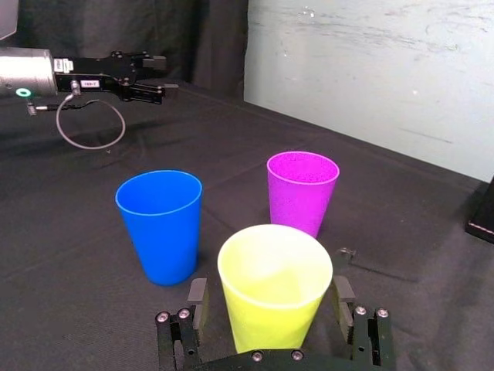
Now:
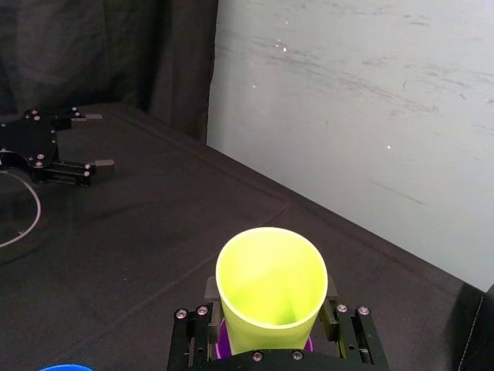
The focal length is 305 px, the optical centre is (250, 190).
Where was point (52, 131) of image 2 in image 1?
[132, 64]
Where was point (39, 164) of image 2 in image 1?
[126, 83]
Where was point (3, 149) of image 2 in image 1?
[101, 73]
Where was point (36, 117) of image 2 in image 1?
[119, 56]
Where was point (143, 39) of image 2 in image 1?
[186, 18]
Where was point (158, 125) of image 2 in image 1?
[202, 90]
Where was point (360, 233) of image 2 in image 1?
[385, 152]
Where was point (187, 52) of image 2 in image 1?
[223, 28]
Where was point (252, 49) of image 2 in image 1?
[282, 20]
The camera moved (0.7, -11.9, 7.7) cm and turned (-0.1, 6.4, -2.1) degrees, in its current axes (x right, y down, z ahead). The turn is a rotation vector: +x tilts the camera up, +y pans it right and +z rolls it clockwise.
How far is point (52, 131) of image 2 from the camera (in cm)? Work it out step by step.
In image 1: (132, 64)
Lens distortion: small
Corrected for the turn = (132, 64) rotated by (0.1, -6.4, 2.1) degrees = (96, 52)
Disparity in y = 52 - 131 = -79 px
Pixels from centre = 52 - 190 = -138 px
Depth = (focal length · move down - pixels from centre · move ahead) / disparity = (305 · (-11.9) - (-138) · 7.7) / (-79) = (-3629.5 - (-1062.6)) / (-79) = -2566.9 / (-79) = 32.5 cm
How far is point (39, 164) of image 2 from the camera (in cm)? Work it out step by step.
In image 1: (126, 83)
Lens distortion: small
Corrected for the turn = (126, 83) rotated by (0.1, -6.4, 2.1) degrees = (88, 71)
Disparity in y = 71 - 164 = -93 px
Pixels from centre = 71 - 190 = -119 px
Depth = (focal length · move down - pixels from centre · move ahead) / disparity = (305 · (-11.9) - (-119) · 7.7) / (-93) = (-3629.5 - (-916.3)) / (-93) = -2713.2 / (-93) = 29.2 cm
